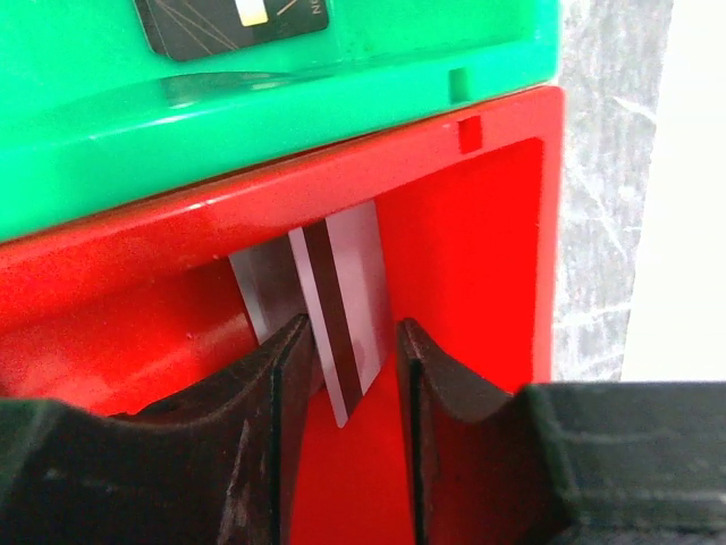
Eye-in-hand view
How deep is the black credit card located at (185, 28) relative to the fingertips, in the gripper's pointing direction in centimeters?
4.6 cm
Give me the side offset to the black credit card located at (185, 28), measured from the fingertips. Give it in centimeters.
Left: 4.8 cm
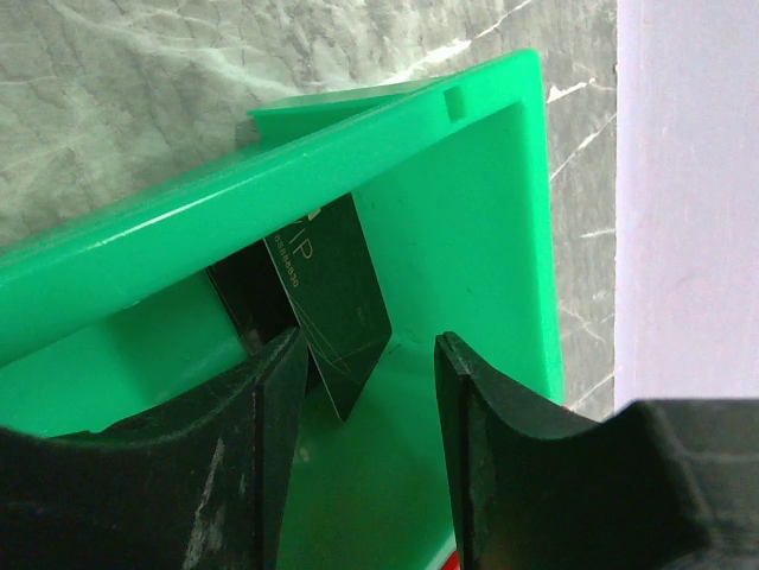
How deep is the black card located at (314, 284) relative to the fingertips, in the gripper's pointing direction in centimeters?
2.0 cm
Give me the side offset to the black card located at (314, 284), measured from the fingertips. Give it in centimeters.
Left: 2.3 cm
